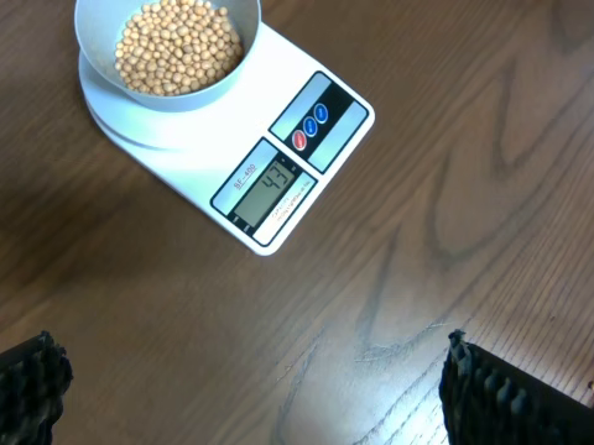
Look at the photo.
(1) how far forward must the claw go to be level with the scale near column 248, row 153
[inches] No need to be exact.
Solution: 9
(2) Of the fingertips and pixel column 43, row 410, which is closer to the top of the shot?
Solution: The fingertips
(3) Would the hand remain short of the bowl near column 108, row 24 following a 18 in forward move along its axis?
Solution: No
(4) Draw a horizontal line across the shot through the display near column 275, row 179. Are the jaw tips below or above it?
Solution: Below
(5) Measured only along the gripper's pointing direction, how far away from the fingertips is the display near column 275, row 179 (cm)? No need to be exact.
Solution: 22
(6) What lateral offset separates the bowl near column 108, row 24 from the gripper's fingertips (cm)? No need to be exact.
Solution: 11 left
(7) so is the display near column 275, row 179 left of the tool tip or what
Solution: No
